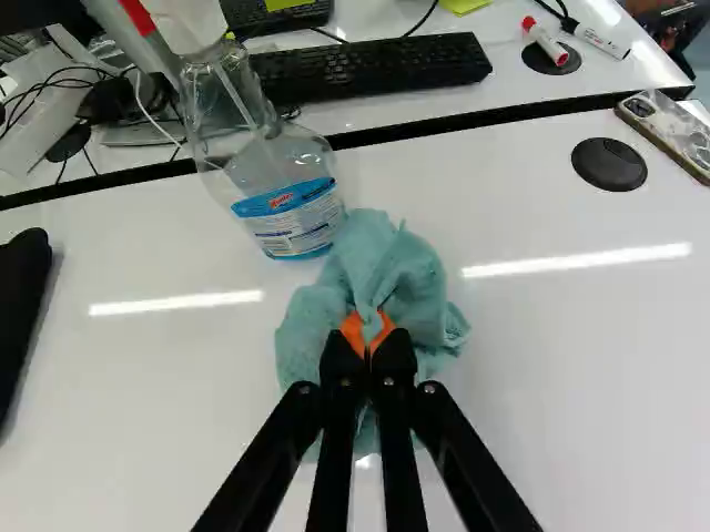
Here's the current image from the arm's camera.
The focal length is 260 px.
For this image, determine the depth of the surface at (178, 304).
1. 5.8 inches
2. 12.2 inches
2
For this image, determine the depth of the surface at (628, 136).
1. 20.0 inches
2. 29.2 inches
3. 13.6 inches
3
For this image, determine the depth of the surface at (503, 249).
1. 11.9 inches
2. 21.9 inches
3. 40.2 inches
1
For this image, determine the depth of the surface at (547, 222).
1. 18.8 inches
2. 12.2 inches
2
For this image, determine the depth of the surface at (520, 507).
1. 5.9 inches
2. 3.1 inches
2
